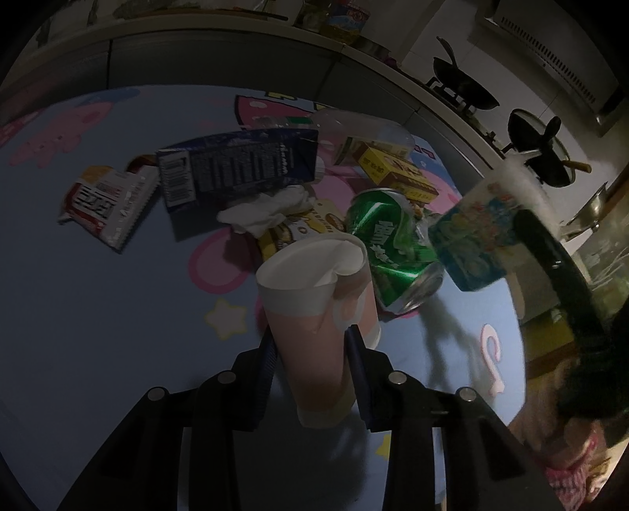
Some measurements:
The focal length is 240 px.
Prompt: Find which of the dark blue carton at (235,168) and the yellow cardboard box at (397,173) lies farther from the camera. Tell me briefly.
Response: My answer is the yellow cardboard box.

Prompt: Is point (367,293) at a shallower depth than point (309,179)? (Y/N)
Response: Y

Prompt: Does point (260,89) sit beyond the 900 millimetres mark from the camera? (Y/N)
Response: N

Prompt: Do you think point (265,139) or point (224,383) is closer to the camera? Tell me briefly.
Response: That's point (224,383).

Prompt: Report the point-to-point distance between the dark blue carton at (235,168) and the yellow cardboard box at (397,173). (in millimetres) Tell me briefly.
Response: Close to 157 millimetres.

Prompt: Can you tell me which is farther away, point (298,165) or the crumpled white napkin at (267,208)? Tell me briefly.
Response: I'd go with point (298,165).

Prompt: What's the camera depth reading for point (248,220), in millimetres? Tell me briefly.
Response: Roughly 130 millimetres from the viewpoint.

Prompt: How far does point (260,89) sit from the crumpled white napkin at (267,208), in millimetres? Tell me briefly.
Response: I get 759 millimetres.

